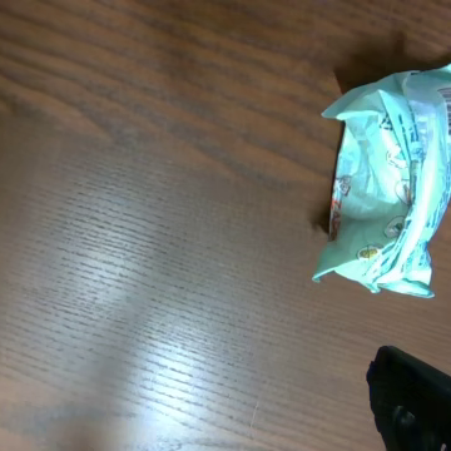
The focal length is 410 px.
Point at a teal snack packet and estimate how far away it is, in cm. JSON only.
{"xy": [405, 113], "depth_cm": 18.2}
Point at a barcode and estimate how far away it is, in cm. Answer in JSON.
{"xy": [449, 93], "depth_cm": 19.0}
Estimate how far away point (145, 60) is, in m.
0.220
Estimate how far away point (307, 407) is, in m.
0.279
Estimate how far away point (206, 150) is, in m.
0.232
